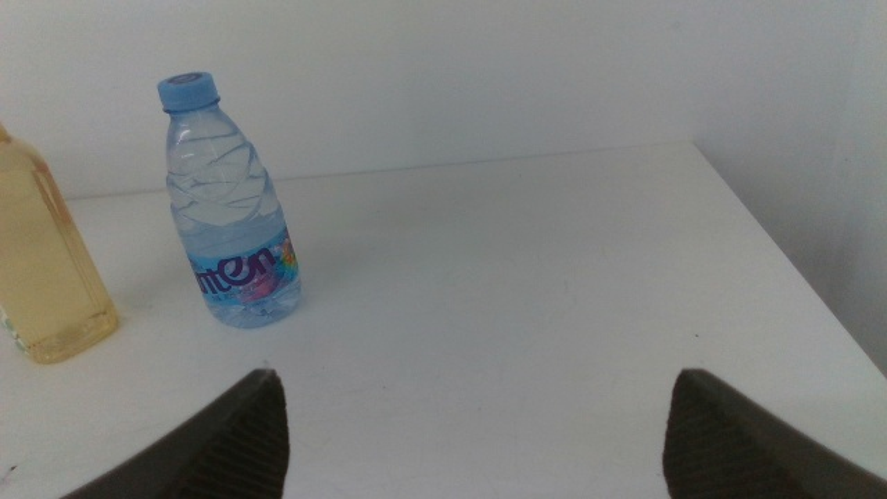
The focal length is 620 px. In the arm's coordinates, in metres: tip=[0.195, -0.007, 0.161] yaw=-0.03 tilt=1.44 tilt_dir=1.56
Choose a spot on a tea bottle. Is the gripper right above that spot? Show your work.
Tea bottle: pixel (40, 264)
Spot straight below the gripper: below the image
Offset right in the image ≈ -0.270 m
Offset up in the image ≈ 0.252 m
Image right, in the arm's axes = (cos(yaw), sin(yaw)) = (cos(-0.03), sin(-0.03)) = (1.000, -0.030)
Image up, in the arm's axes = (-sin(yaw), cos(yaw)) = (0.030, 1.000)
Move = offset right × image right + offset up × image up = -0.270 × (1.000, -0.030) + 0.252 × (0.030, 1.000) = (-0.262, 0.260) m
New position = tip + move = (0.195, -0.007) + (-0.262, 0.260) = (-0.067, 0.253) m
Length of the move = √((-0.262)² + 0.260²) = 0.369 m
Lined up (within 0.02 m)? 0.369 ≥ 0.02, so no
